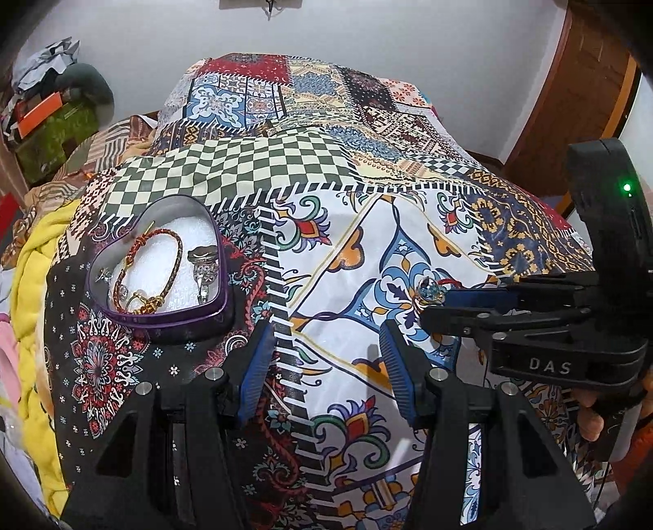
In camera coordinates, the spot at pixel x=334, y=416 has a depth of 4.6 inches.
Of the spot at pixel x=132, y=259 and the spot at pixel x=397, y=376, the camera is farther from the spot at pixel x=132, y=259.
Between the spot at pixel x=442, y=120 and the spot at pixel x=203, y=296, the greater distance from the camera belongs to the spot at pixel x=442, y=120.
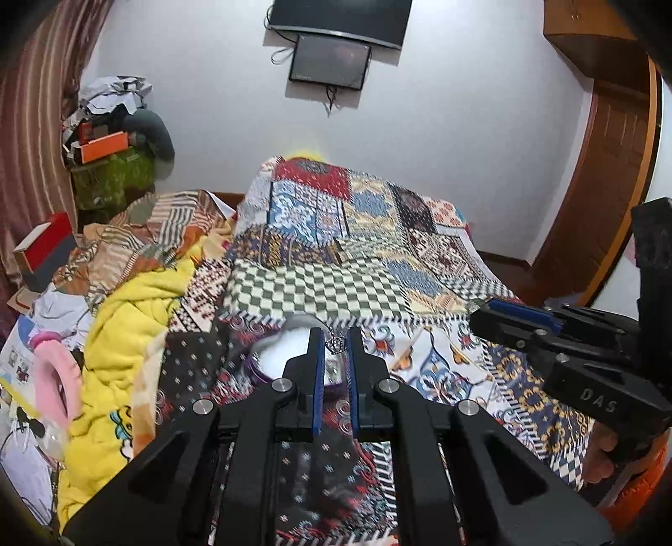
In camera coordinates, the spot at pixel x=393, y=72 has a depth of 43.9 inches.
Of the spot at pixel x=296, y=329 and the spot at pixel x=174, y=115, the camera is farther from the spot at pixel x=174, y=115.
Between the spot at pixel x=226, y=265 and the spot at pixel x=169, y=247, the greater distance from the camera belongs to the spot at pixel x=169, y=247.
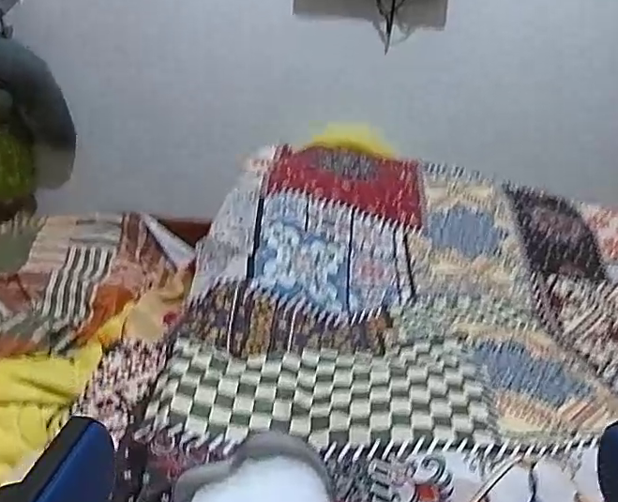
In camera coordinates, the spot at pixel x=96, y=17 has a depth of 61.0 inches.
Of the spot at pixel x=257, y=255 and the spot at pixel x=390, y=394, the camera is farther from the spot at pixel x=257, y=255.
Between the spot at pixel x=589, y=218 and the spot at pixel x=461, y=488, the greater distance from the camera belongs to the spot at pixel x=589, y=218.
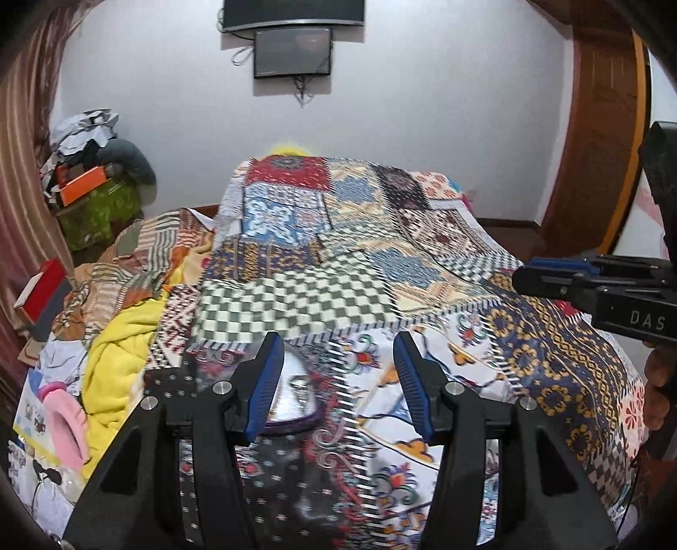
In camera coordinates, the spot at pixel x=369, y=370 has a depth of 10.4 inches.
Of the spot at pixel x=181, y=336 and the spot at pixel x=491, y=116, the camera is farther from the spot at pixel x=491, y=116.
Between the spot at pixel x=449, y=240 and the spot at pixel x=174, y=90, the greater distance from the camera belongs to the spot at pixel x=174, y=90.
